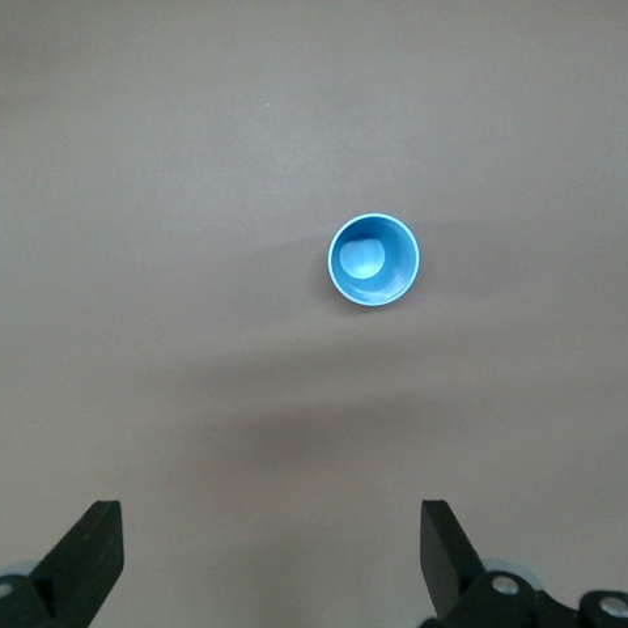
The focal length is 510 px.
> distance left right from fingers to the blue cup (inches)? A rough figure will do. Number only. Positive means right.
+3
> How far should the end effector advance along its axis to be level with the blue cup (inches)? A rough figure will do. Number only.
15
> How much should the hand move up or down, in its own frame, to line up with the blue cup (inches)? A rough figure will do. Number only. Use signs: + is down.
-4
